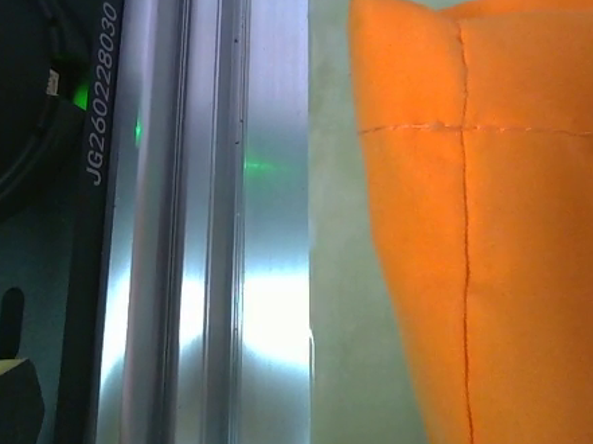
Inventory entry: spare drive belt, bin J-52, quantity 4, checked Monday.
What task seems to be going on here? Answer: Unclear; possibly handling fabric
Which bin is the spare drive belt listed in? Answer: Bin J-52
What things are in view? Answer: Orange stitched fabric, shiny metal rails, a pale surface and dark parts with printed lettering
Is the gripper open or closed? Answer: It can't be determined, because no gripper fingers can be clearly made out in the photo.
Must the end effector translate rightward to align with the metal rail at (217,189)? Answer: no
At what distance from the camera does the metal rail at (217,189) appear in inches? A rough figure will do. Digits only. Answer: 5
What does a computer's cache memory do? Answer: It keeps frequently used data close at hand so the processor can reach it quickly.
